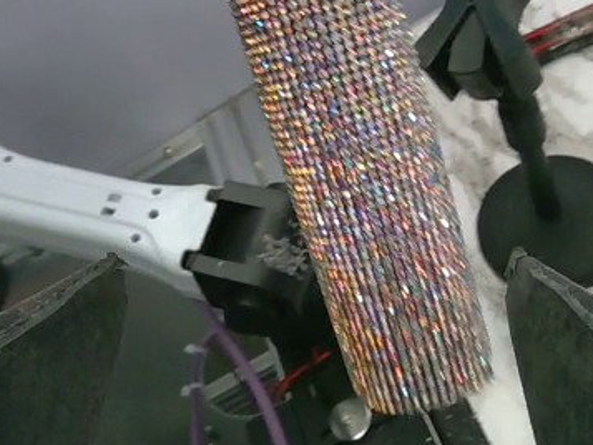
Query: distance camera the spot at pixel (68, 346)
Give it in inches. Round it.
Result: 5 in
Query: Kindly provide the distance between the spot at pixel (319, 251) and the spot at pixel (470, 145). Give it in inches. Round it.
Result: 16 in
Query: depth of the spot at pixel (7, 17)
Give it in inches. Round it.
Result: 23 in
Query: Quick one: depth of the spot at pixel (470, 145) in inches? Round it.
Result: 21 in
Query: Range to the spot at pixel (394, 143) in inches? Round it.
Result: 5 in
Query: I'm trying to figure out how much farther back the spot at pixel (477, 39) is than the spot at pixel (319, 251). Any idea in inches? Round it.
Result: 5 in
